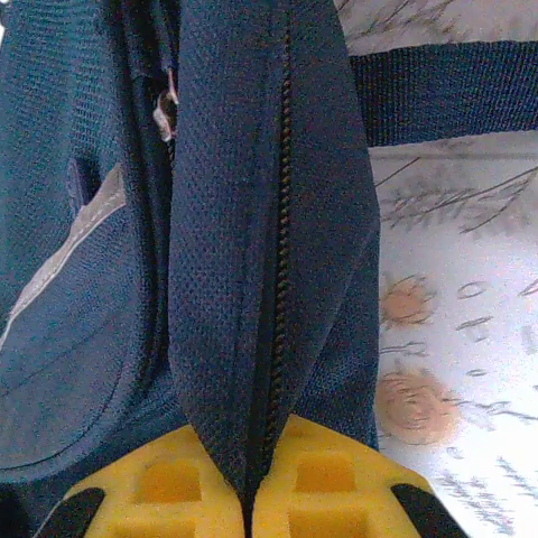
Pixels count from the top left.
From the end effector's own viewpoint, up or down to point at the backpack at <260, 224>? -> up
